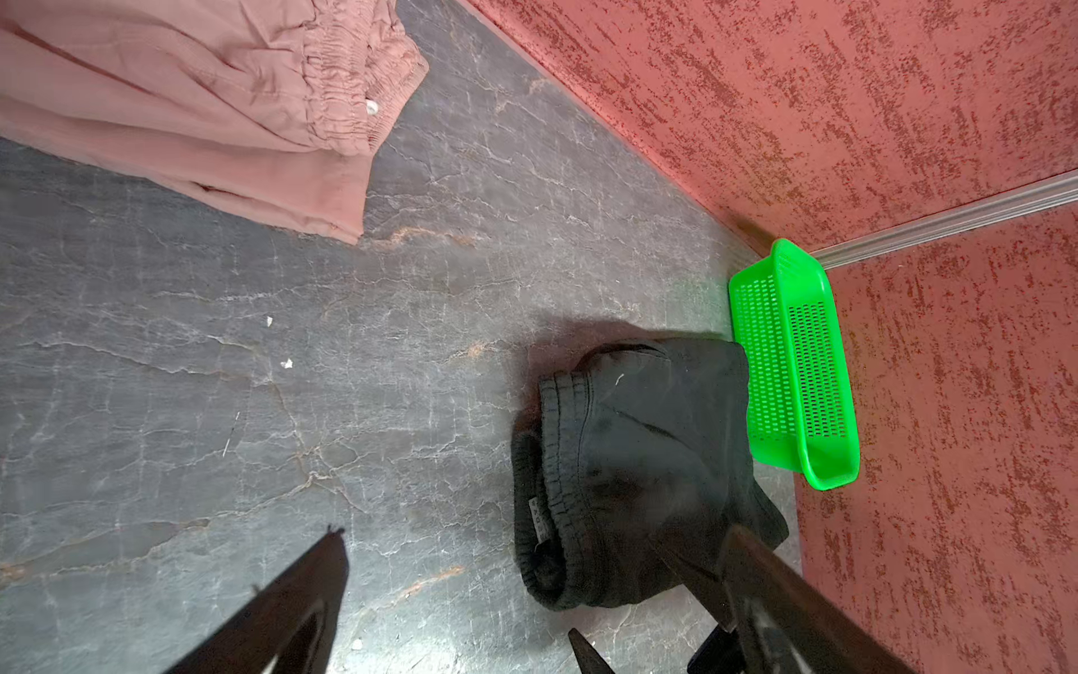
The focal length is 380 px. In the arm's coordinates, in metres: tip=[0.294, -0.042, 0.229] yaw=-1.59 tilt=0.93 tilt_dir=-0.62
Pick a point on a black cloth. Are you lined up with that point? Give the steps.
Black cloth: at (630, 459)
Going straight down, the gripper lands at: (336, 483)
Offset right in the picture ~ 0.272 m
Offset up in the picture ~ 0.009 m
Picture right, in the arm's axes = (cos(yaw), sin(yaw)) = (cos(-1.59), sin(-1.59)) = (-0.019, -1.000)
Picture up, in the arm's axes = (-sin(yaw), cos(yaw)) = (1.000, -0.019)
Move = offset right * picture right + offset up * picture up = 0.272 * (-0.019, -1.000) + 0.009 * (1.000, -0.019) = (0.004, -0.272) m
New position = tip + move = (0.294, -0.042) + (0.004, -0.272) = (0.298, -0.314) m
Length of the move = sqrt(0.004**2 + (-0.272)**2) = 0.272 m
Lined up (within 0.02 m)? 0.272 >= 0.02, so no
